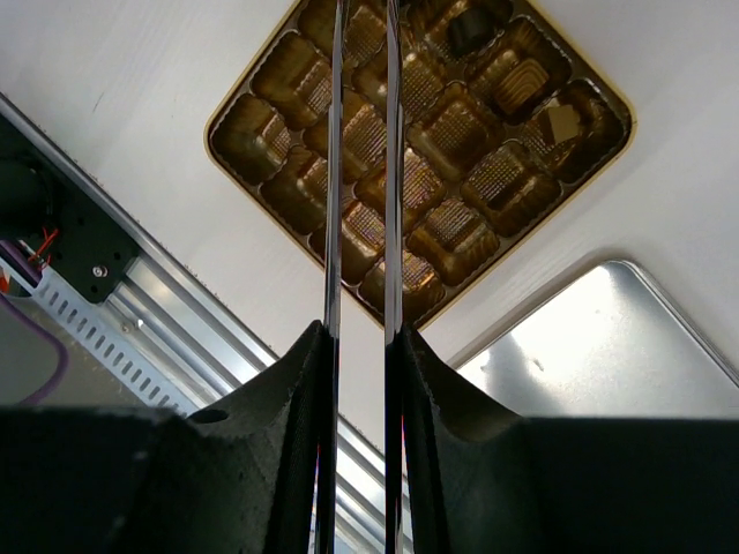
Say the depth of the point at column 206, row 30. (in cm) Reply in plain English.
About 30.8 cm from the camera.
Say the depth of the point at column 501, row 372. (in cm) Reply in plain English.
About 32.8 cm from the camera.
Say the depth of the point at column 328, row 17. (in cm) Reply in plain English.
About 25.7 cm from the camera.
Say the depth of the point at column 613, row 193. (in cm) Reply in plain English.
About 28.2 cm from the camera.
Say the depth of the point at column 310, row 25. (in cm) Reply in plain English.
About 25.4 cm from the camera.
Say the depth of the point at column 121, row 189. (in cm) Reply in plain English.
About 35.4 cm from the camera.
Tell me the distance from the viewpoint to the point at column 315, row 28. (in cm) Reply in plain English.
25.8 cm from the camera.
